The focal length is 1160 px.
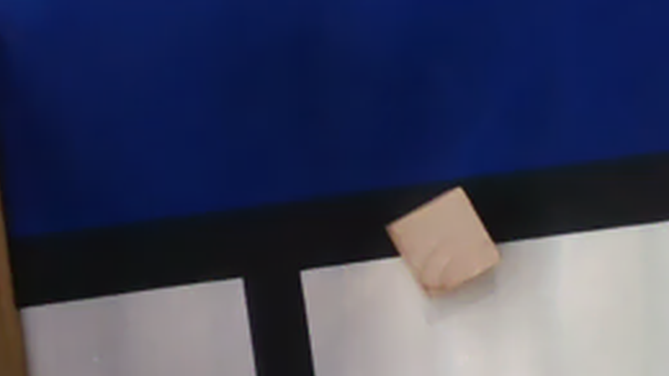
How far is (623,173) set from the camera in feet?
1.402

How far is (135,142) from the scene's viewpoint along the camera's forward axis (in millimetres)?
425

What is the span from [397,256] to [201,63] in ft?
0.330

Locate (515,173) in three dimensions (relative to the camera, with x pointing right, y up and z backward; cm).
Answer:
(6.7, 0.5, -42.7)

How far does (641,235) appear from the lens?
0.427 meters

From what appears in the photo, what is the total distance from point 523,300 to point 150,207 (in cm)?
14.1

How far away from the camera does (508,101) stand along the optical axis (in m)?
0.428

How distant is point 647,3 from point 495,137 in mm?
74

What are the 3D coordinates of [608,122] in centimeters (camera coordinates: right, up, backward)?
(10.1, 2.4, -42.8)

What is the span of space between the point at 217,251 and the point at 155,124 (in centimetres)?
5.1

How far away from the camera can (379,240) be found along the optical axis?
42.5cm

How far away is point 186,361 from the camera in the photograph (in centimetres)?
42.2

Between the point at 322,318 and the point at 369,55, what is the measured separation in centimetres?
9.8

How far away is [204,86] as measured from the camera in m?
0.426

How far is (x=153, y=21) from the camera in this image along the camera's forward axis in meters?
0.427

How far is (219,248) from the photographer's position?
42.4cm

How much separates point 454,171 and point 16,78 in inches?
6.40

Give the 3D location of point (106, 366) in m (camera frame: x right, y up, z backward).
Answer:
(-0.083, -0.065, -0.421)
